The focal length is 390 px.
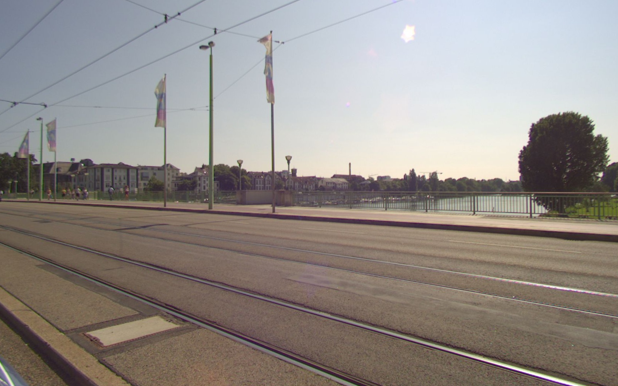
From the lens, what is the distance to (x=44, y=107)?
1828 centimetres

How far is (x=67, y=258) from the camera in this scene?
8042 millimetres

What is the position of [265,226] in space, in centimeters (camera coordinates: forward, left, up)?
(1618, 182, -134)

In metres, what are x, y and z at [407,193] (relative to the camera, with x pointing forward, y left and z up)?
(21.07, -5.38, -0.04)

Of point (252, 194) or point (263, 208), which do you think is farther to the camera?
point (252, 194)

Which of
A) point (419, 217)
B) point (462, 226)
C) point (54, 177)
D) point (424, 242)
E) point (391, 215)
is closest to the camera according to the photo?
point (424, 242)

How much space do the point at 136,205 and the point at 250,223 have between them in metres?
22.2

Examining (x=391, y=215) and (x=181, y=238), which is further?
(x=391, y=215)

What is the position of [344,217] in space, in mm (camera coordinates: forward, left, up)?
(18453, -1685, -1134)

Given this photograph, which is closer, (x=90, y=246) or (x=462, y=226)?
(x=90, y=246)

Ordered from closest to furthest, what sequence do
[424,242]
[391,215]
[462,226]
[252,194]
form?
[424,242] < [462,226] < [391,215] < [252,194]

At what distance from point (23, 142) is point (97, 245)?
57.5m

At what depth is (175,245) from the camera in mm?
9618

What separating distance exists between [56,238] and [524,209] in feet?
59.3

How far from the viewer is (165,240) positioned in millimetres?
10785

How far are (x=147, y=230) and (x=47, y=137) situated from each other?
4254cm

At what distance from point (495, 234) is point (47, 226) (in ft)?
54.0

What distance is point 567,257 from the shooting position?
8319 mm

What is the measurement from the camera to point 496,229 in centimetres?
1322

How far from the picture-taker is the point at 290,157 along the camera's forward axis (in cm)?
2686

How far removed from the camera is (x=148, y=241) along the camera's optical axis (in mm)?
10633

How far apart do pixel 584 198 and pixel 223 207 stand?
71.7 feet

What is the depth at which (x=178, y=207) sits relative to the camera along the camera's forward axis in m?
30.1
